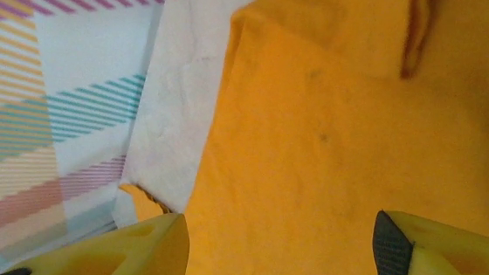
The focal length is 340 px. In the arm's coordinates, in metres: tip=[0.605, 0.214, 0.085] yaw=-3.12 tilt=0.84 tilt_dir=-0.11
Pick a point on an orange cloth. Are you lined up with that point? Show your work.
Orange cloth: pixel (390, 81)
Where the gripper would land if lowered straight down: (400, 151)
Offset right in the picture ~ -0.006 m
Offset up in the picture ~ 0.027 m
Picture right, in the arm's axes = (cos(yaw), sin(yaw)) = (cos(-3.12), sin(-3.12)) = (-1.000, -0.022)
Picture up, in the arm's axes = (-sin(yaw), cos(yaw)) = (0.022, -1.000)
Move = offset right * picture right + offset up * picture up = -0.006 * (-1.000, -0.022) + 0.027 * (0.022, -1.000) = (0.007, -0.027) m
Goal = tip + move = (0.605, 0.214) + (0.007, -0.027) = (0.612, 0.187) m
Distance to move = sqrt(0.007**2 + (-0.027)**2) = 0.028 m
Lined up (within 0.02 m)? 0.028 >= 0.02, so no
